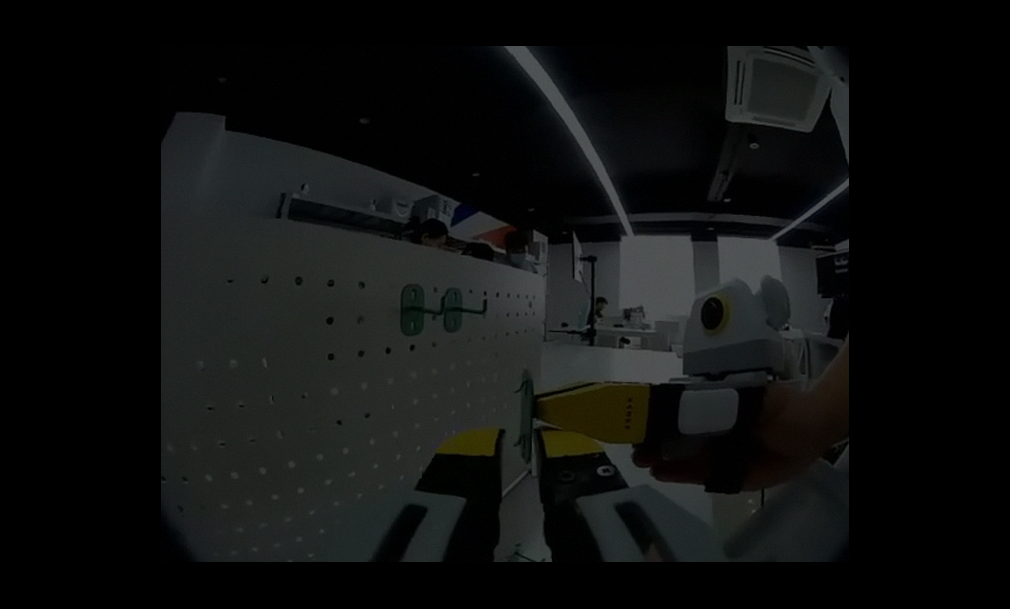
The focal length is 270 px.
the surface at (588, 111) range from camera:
2.04 m.
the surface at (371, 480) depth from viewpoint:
0.17 m.
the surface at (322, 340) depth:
0.15 m.
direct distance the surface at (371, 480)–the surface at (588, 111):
2.96 m.
